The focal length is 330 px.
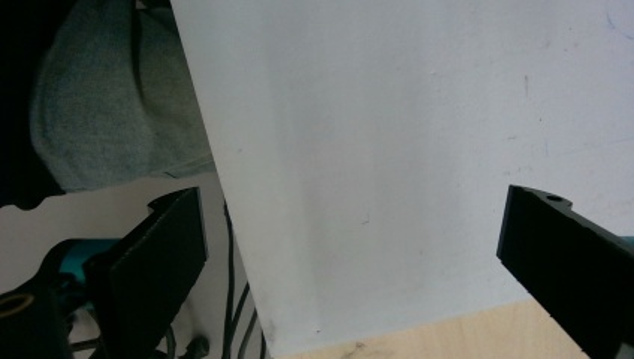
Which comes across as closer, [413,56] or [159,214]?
[159,214]

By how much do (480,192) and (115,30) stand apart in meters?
0.357

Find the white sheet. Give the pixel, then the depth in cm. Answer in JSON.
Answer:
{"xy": [389, 150], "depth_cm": 24.0}

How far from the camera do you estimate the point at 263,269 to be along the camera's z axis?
24.9 centimetres

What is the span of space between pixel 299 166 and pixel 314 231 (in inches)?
1.99

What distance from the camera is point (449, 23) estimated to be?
0.227 m

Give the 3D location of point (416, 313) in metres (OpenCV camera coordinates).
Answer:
(0.082, 0.111, 0.266)

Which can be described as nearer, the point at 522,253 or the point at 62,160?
the point at 522,253

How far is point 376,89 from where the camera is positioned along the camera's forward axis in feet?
0.758

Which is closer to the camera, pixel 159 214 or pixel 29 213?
pixel 159 214

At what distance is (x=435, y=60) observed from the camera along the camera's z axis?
23.1cm

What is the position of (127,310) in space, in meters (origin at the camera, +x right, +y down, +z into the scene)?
(-0.037, 0.026, 0.063)

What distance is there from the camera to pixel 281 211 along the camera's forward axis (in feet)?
0.794

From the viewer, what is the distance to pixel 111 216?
0.815 meters

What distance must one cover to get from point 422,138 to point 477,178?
55 millimetres

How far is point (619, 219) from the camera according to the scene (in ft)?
0.874

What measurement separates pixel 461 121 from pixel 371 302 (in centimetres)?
15.7

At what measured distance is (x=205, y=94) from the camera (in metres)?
0.222
